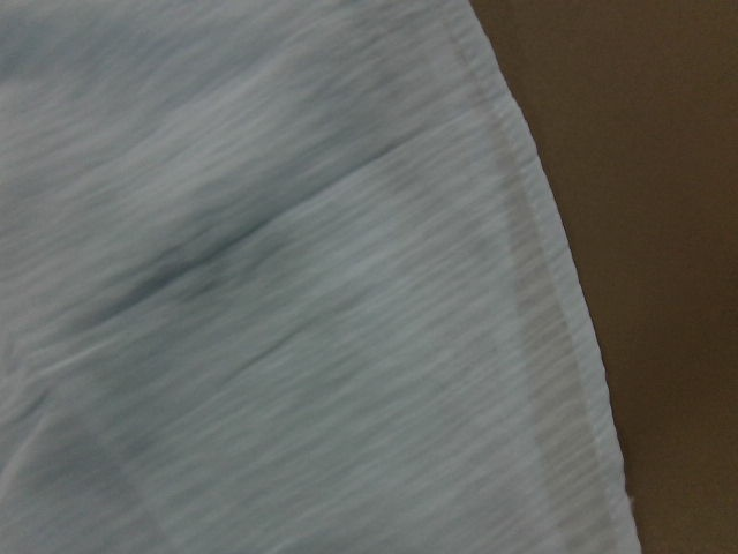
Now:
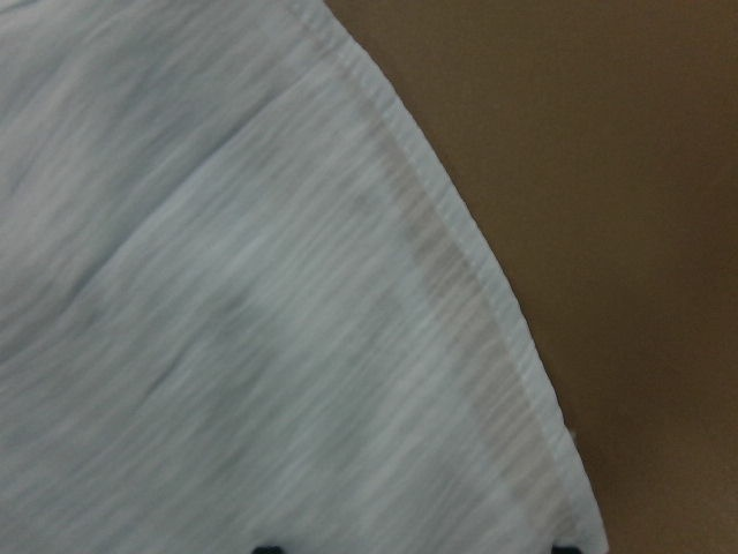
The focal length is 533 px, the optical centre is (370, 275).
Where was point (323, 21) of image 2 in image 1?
[489, 71]
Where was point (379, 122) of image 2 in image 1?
[515, 176]
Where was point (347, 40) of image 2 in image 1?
[505, 94]
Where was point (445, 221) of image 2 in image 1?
[554, 280]
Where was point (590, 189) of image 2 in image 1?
[694, 286]
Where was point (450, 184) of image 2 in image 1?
[566, 248]
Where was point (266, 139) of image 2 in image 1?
[410, 166]
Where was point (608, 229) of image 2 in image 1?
[701, 326]
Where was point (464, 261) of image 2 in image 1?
[563, 321]
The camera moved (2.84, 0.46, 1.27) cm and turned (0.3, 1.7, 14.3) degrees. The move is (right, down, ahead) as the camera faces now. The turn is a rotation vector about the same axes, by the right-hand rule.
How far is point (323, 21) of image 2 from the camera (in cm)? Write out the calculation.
In image 1: (489, 71)
Lens distortion: small
Without the rotation = (489, 71) rotated by (-0.3, -1.7, -14.3) degrees = (419, 54)
Disparity in x = 419 − 323 = 96 px
Pixels from centre = 419 − 370 = 49 px
Depth = (focal length × move right − pixels from centre × move ahead) ÷ disparity = (533 × 2.84 − 49 × 1.27) ÷ 96 = (1513.72 − 62.23) ÷ 96 = 1451.49 ÷ 96 = 15.1 cm
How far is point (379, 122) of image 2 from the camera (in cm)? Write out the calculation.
In image 1: (515, 176)
Lens distortion: small
Without the rotation = (515, 176) rotated by (-0.3, -1.7, -14.3) degrees = (470, 149)
Disparity in x = 470 − 379 = 91 px
Pixels from centre = 470 − 370 = 100 px
Depth = (focal length × move right − pixels from centre × move ahead) ÷ disparity = (533 × 2.84 − 100 × 1.27) ÷ 91 = (1513.72 − 127) ÷ 91 = 1386.72 ÷ 91 = 15.2 cm
